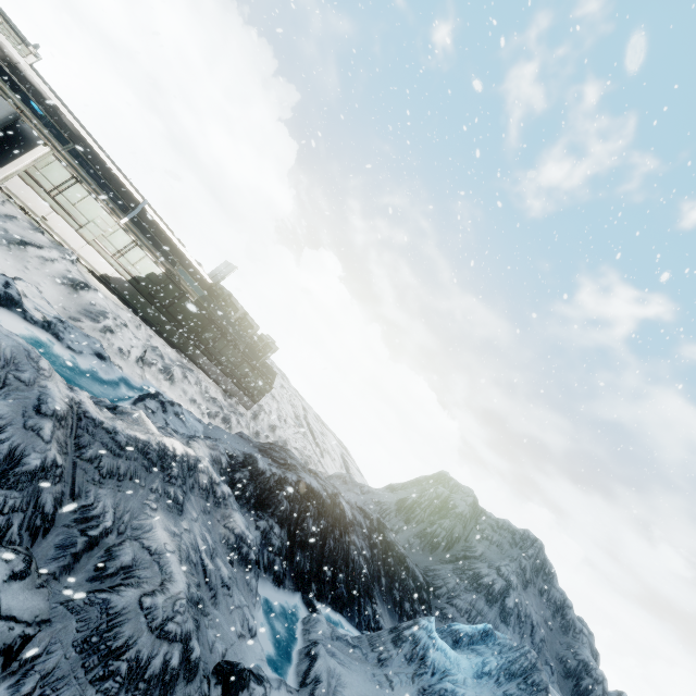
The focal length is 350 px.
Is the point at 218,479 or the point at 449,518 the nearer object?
the point at 218,479

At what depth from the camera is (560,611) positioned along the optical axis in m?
29.1

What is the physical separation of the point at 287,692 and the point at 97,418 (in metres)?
7.44

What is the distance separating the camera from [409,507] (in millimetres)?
32031

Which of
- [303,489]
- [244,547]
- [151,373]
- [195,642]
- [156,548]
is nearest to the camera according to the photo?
[195,642]

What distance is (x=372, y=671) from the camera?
9977mm

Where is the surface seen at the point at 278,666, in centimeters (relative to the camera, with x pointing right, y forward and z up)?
(-175, 880, -805)

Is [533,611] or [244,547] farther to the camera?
[533,611]

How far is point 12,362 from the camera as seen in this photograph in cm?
605

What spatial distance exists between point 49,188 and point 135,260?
452cm

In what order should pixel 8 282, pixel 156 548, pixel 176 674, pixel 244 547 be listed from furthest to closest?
pixel 8 282 → pixel 244 547 → pixel 156 548 → pixel 176 674

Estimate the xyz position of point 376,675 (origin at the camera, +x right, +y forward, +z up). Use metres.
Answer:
(0.82, 9.86, -9.29)

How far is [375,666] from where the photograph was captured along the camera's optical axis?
1022 centimetres

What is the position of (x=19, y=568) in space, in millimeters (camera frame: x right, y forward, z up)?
(-4357, 4609, -2917)

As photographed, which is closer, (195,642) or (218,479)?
(195,642)

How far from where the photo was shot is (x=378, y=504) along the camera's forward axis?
32.8 meters

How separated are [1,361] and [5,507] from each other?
2490 millimetres

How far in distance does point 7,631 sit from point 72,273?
15265 millimetres

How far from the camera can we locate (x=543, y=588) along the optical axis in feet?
97.9

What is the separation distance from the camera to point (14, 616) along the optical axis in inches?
170

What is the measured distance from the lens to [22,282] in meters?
12.4

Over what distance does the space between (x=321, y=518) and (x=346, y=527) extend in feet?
9.35

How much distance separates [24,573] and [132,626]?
1640 millimetres
